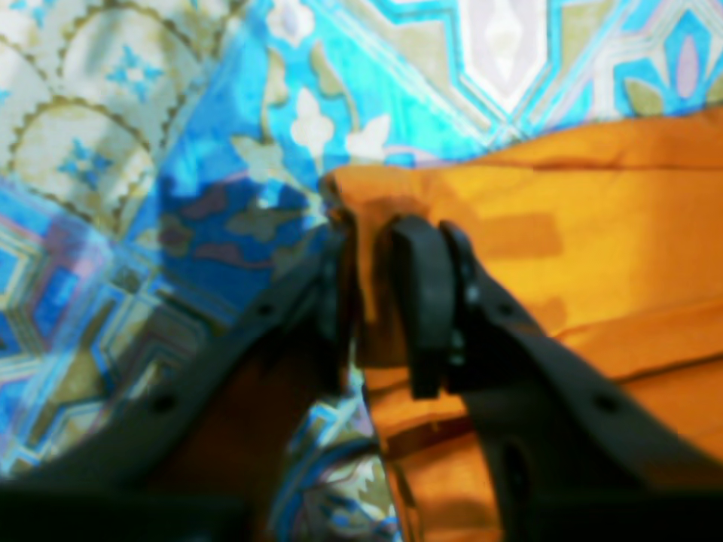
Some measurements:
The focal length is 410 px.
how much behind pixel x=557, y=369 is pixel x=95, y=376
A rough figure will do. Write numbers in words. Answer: Eight centimetres.
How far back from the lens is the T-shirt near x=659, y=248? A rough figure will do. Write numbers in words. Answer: Fifteen centimetres.
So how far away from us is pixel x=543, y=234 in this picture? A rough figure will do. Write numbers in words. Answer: Fourteen centimetres.
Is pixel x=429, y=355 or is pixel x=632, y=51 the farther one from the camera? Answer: Pixel x=632, y=51.
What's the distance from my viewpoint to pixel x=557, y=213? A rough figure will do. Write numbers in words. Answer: Fourteen centimetres.
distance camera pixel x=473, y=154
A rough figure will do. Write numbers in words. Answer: Fourteen centimetres.
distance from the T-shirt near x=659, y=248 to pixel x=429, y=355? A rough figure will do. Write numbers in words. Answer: Twelve centimetres.
